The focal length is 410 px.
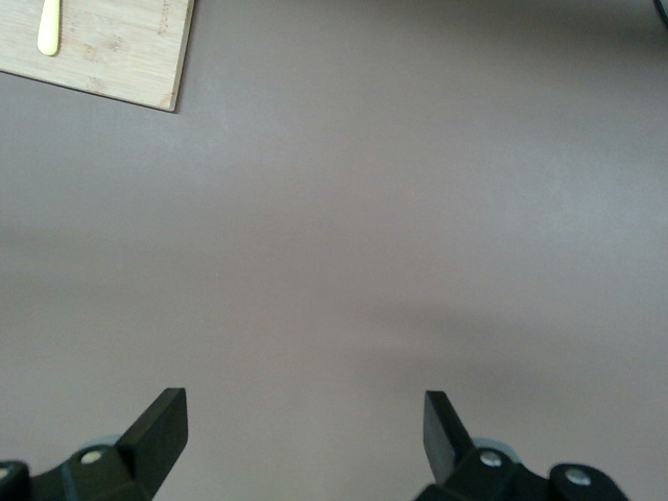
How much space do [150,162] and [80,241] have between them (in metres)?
0.151

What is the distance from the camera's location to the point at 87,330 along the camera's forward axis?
57.9 cm

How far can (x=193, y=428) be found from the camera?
603mm

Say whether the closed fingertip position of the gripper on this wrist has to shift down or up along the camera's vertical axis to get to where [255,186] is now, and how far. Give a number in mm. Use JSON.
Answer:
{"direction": "up", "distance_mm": 150}

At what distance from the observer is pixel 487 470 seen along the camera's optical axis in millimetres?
100

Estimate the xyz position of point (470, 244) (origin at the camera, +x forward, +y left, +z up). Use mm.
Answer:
(572, -189, 11)

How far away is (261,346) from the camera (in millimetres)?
587

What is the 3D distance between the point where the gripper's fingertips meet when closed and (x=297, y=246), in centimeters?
41.3

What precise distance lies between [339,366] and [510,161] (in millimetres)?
380

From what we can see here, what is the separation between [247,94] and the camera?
1.772 feet

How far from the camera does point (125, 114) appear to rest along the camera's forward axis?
540 mm

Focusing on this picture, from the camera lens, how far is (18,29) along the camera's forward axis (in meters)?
0.519

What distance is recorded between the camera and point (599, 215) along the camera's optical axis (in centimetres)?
57.0

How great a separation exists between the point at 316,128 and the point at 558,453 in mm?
608

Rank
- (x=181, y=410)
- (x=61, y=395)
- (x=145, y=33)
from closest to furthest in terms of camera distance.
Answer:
(x=181, y=410) → (x=145, y=33) → (x=61, y=395)

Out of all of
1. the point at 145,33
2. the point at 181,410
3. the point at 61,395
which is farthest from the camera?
the point at 61,395

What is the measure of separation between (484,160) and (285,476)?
554 mm

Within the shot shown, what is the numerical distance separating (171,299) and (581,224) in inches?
23.41

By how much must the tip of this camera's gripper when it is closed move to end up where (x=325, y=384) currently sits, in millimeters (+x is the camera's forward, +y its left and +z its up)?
(433, 6, -136)

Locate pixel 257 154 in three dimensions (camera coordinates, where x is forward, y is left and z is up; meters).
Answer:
(0.551, 0.108, 0.133)

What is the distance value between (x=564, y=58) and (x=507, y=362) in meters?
0.432

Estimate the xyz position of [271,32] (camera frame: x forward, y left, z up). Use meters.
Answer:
(0.530, 0.085, 0.290)

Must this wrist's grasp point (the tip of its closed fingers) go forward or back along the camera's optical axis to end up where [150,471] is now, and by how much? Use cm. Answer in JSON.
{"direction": "back", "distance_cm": 4.1}

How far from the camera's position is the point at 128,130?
1.783 ft

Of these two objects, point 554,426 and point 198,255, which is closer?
point 198,255

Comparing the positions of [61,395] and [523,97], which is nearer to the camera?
[523,97]
